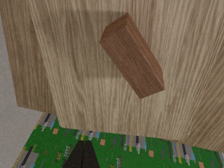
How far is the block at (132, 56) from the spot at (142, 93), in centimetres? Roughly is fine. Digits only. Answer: 9
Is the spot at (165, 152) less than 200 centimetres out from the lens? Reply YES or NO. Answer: YES
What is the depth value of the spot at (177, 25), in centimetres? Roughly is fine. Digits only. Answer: 38
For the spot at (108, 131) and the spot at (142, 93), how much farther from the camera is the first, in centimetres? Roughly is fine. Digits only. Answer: 20
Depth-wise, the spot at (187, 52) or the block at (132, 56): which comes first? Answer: block at (132, 56)
